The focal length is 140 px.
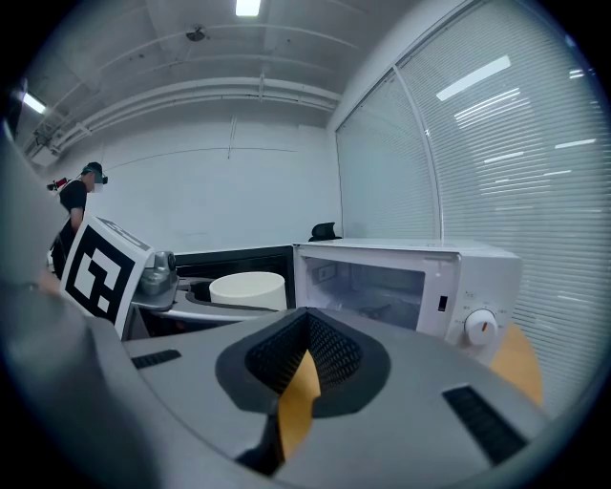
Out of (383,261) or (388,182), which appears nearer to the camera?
(383,261)

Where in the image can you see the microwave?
[410, 283]

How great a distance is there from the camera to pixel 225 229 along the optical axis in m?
1.606

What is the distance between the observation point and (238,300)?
11.7 centimetres

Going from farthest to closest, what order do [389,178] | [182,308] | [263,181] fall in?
[263,181] → [389,178] → [182,308]

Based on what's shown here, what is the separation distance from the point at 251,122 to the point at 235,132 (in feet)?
0.939

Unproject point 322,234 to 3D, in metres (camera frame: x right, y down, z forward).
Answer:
(0.174, -0.080, 1.664)

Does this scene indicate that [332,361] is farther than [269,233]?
No

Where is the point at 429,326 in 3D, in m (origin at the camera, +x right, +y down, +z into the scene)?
(0.190, 0.132, 0.165)

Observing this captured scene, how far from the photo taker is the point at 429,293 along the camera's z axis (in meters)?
0.173

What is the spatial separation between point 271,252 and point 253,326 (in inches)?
10.80

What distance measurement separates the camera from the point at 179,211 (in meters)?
1.411

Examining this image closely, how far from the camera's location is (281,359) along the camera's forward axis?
73mm

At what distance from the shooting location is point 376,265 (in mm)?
237

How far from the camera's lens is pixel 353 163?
57.87 inches

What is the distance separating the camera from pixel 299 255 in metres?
0.388

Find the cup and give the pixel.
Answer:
(247, 287)

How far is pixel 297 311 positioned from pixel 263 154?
2135 mm

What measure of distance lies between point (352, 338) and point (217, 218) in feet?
6.244
